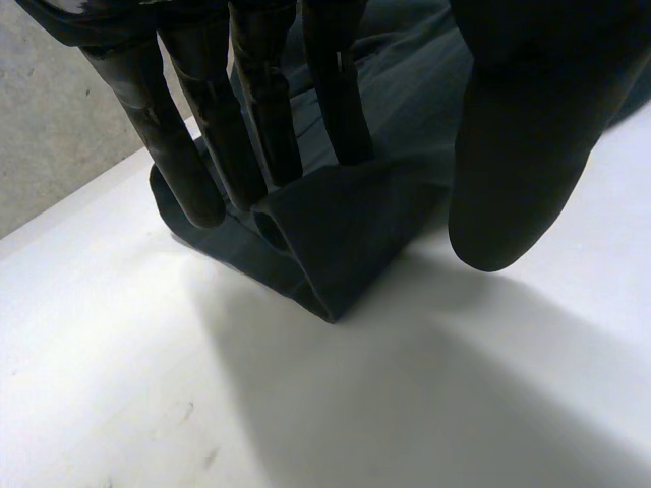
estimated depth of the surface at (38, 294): 0.317 metres
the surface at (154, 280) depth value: 0.241 metres
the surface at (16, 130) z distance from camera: 0.540 metres
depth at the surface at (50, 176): 0.576 metres
